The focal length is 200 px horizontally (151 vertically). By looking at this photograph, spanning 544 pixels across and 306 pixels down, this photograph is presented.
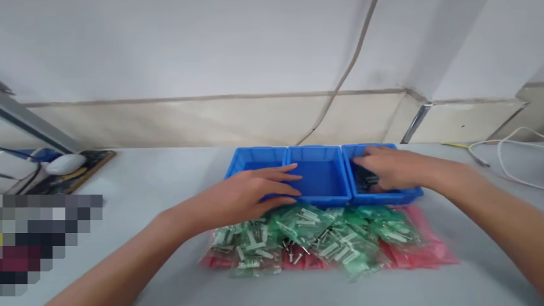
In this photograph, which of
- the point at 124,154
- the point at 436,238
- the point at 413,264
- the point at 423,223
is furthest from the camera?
the point at 124,154

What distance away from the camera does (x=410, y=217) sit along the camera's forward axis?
26.6cm

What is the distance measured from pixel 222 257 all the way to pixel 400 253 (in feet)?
0.724

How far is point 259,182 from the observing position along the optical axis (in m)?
0.229

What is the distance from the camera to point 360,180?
34.2 centimetres

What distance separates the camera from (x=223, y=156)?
1.598ft

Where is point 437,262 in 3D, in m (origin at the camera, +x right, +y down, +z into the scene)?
(0.199, 0.176, 0.213)

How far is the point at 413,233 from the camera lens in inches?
9.07

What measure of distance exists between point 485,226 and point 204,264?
1.078 feet

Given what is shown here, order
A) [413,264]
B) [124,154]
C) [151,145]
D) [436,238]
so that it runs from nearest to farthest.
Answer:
[413,264], [436,238], [124,154], [151,145]

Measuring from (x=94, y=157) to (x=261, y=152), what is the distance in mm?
380

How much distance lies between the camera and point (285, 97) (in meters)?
0.447

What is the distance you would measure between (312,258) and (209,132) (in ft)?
1.478

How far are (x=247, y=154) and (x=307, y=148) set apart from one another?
0.119 m

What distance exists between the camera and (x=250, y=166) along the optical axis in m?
0.430

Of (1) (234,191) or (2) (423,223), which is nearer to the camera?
(1) (234,191)

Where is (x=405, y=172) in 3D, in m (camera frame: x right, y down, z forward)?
(0.161, 0.031, 0.225)

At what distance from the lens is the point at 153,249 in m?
0.197

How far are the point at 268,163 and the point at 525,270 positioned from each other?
1.259 feet

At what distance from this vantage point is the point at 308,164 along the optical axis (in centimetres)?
39.7

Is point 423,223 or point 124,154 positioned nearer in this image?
point 423,223

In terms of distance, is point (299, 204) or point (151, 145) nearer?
point (299, 204)

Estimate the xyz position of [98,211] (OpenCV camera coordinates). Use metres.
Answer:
(-0.301, 0.137, 0.384)
